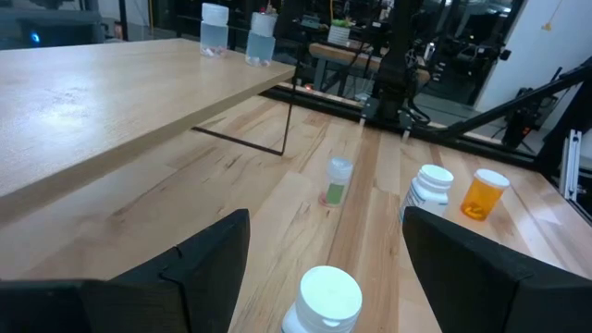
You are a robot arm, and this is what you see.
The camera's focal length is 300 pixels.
(1) how far do the fingers have to go forward to get to the cap at column 487, row 176
A. 8.0 inches
B. 12.0 inches
Solution: B. 12.0 inches
(2) How distant is the white bottle at column 426, row 197 from the gripper fingertips?
A. 11.3 inches
B. 7.3 inches
Solution: A. 11.3 inches
(3) On which side, left or right, of the fingers is the cap at column 487, row 176?
A. left
B. right
Solution: B. right
